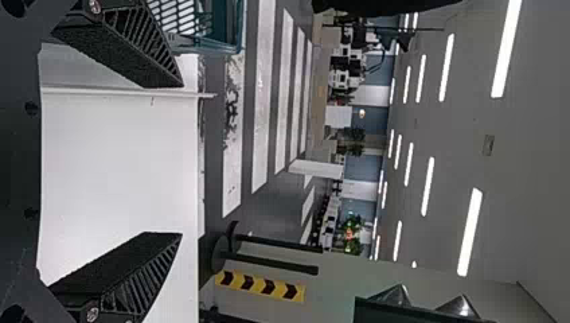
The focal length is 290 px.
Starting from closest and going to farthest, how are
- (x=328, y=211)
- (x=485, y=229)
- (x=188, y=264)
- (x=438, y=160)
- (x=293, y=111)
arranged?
(x=188, y=264) < (x=485, y=229) < (x=293, y=111) < (x=438, y=160) < (x=328, y=211)

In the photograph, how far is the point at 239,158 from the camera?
9.327 feet

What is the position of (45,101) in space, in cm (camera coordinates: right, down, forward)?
(-26.0, -6.4, 31.3)

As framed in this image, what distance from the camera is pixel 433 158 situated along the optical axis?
5.94 metres

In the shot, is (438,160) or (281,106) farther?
(438,160)

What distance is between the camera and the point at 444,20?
6190 mm

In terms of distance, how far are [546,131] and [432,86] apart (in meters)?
4.51

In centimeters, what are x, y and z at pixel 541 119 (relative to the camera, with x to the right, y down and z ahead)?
(232.9, -37.4, 262.8)

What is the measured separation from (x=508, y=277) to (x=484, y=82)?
2502 millimetres

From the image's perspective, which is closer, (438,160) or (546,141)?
(546,141)

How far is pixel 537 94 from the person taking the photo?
2.73 meters

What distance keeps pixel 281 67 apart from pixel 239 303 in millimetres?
2899

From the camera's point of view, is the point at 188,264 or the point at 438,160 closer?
the point at 188,264

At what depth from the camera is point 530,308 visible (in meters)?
2.33

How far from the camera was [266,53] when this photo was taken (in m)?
3.31

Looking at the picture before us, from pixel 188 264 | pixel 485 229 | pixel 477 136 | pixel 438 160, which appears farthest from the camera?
pixel 438 160

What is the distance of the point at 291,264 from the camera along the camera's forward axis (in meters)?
2.38

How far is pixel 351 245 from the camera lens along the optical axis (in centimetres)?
1038.1

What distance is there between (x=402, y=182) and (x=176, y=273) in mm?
9243

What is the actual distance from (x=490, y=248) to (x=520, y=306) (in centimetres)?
99.6

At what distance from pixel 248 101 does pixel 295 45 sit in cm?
212.7

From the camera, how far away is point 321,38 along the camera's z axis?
6213 millimetres

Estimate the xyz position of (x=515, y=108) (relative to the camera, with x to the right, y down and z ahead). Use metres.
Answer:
(2.445, -0.551, 3.065)
